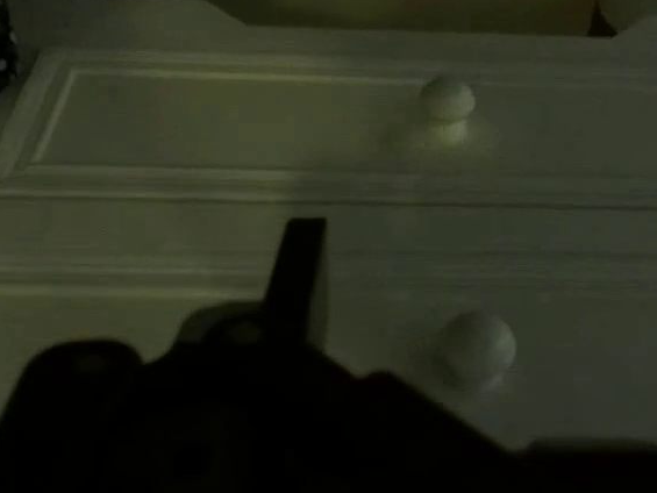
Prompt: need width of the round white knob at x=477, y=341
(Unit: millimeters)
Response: ~21 mm

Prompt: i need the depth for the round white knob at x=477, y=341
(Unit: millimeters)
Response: ~215 mm

